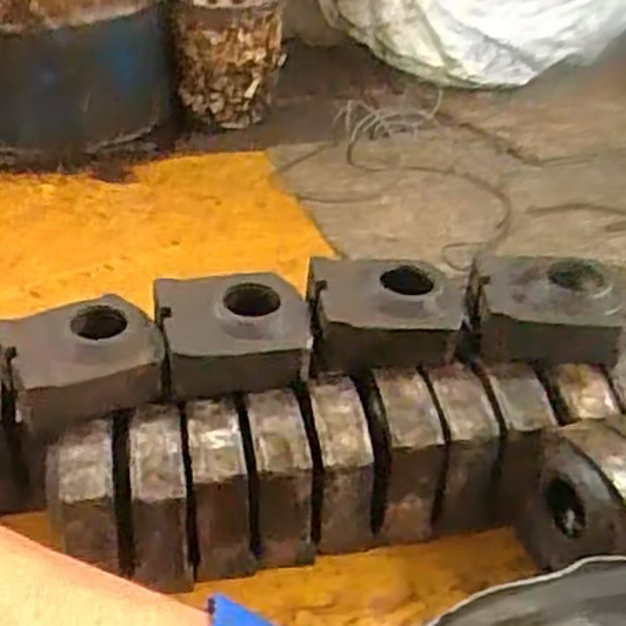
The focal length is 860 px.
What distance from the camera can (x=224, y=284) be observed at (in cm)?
112.9

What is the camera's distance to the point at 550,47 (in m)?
2.598

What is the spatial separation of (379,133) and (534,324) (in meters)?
1.085

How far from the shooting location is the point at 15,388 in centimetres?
99.3

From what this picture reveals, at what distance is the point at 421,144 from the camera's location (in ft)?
7.138

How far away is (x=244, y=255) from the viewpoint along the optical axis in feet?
5.880

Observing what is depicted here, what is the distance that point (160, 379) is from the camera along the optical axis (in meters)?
1.014

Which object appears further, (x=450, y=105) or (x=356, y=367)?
(x=450, y=105)

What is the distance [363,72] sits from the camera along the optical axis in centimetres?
276.8

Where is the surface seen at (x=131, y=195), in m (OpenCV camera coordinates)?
(-0.420, -0.273, 1.968)

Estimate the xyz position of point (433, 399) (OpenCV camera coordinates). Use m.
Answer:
(0.142, 0.103, 1.041)

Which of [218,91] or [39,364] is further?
[218,91]

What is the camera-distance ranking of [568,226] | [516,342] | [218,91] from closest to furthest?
[516,342] < [568,226] < [218,91]

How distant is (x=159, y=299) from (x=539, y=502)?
556 millimetres

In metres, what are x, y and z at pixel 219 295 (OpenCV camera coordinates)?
(-0.121, -0.022, 1.112)

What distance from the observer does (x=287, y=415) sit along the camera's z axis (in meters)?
1.036

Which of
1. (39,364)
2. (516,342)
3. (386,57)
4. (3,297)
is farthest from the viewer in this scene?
(386,57)

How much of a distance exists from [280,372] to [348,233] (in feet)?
2.954

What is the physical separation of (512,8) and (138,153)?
121.1 cm

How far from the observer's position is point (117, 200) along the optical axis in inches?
76.89

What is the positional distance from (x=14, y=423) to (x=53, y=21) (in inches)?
57.56

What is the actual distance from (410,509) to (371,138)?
1.205m

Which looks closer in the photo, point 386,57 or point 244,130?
point 244,130
